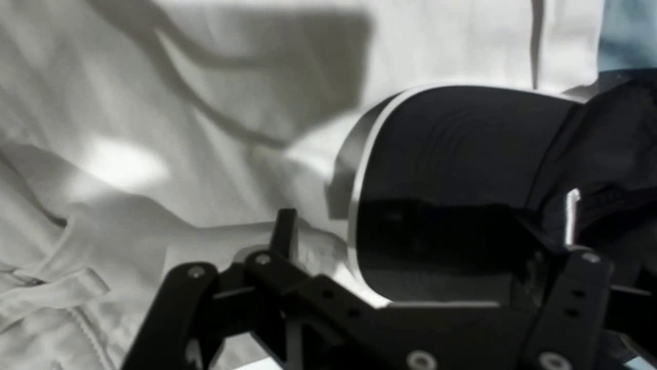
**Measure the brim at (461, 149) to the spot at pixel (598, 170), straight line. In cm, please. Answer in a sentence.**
Measured in 3D, the distance from the brim at (461, 149) to the spot at pixel (598, 170) is 6.2cm.

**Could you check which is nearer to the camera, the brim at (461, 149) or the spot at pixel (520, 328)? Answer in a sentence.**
Between the brim at (461, 149) and the spot at pixel (520, 328), the lens is nearest to the spot at pixel (520, 328).

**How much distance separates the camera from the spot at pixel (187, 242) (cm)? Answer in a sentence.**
The distance from the camera to the spot at pixel (187, 242) is 16.4cm.

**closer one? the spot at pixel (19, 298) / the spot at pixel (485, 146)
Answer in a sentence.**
The spot at pixel (19, 298) and the spot at pixel (485, 146) differ in depth, and the closer of them is the spot at pixel (19, 298).

